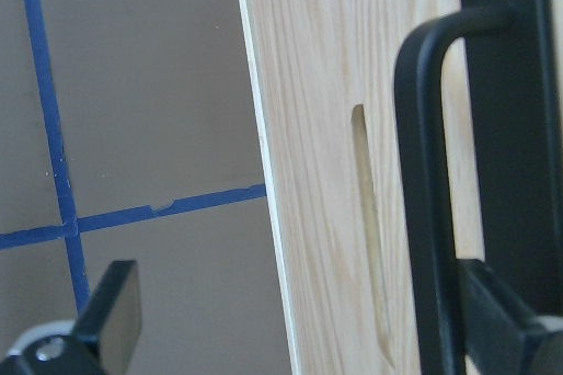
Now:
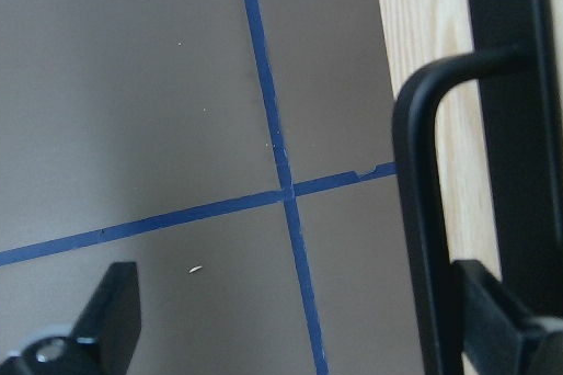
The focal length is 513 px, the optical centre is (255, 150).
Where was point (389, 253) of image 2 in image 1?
[186, 297]
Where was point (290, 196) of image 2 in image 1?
[73, 232]
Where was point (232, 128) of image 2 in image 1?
[6, 153]
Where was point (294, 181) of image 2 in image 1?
[78, 215]
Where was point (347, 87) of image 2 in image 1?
[143, 114]
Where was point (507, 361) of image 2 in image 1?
on the gripper
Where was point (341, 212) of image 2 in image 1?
[132, 250]
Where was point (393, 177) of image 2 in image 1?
[192, 213]
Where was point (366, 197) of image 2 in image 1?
[161, 235]
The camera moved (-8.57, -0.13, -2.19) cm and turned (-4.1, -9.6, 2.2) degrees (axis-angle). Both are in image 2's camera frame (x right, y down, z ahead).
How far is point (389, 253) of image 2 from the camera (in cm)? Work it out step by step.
In image 1: (186, 297)
Lens distortion: small
Without the rotation = (186, 297) rotated by (4.1, 9.6, -2.2) degrees = (278, 258)
Disparity in x = 278 - 389 = -111 px
Pixels from centre = 278 - 255 = 23 px
Depth = (focal length * move right - pixels from centre * move ahead) / disparity = (513 * (-8.57) - 23 * (-2.19)) / (-111) = (-4396.41 - (-50.37)) / (-111) = -4346.04 / (-111) = 39.2 cm
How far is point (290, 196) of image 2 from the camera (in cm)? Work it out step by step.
In image 1: (73, 232)
Lens distortion: small
Without the rotation = (73, 232) rotated by (4.1, 9.6, -2.2) degrees = (169, 197)
Disparity in x = 169 - 290 = -121 px
Pixels from centre = 169 - 255 = -86 px
Depth = (focal length * move right - pixels from centre * move ahead) / disparity = (513 * (-8.57) - (-86) * (-2.19)) / (-121) = (-4396.41 - 188.34) / (-121) = -4584.75 / (-121) = 37.9 cm
